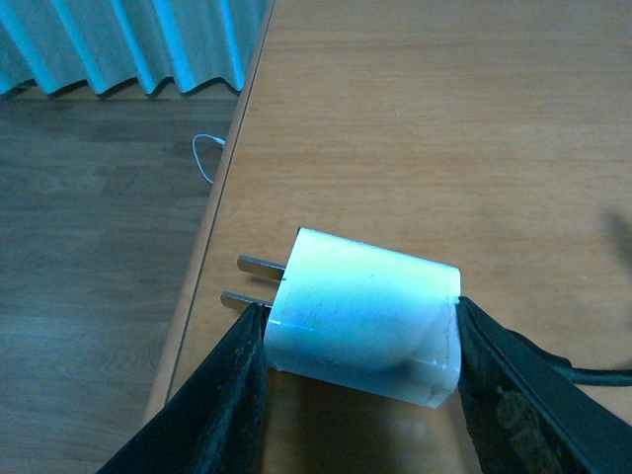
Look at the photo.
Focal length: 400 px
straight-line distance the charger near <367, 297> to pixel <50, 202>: 40.5 in
